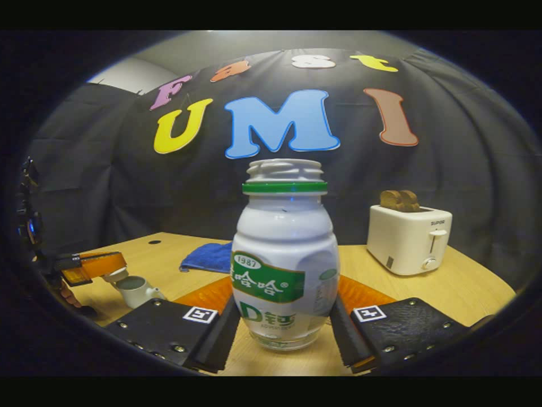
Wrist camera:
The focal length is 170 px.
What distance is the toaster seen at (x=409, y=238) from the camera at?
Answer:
Roughly 22.8 cm from the viewpoint.
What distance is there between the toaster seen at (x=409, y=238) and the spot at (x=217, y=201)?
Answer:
roughly 57.2 cm
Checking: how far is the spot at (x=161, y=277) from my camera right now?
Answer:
Estimated at 29.8 cm.
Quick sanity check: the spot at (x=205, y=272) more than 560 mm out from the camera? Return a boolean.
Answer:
false
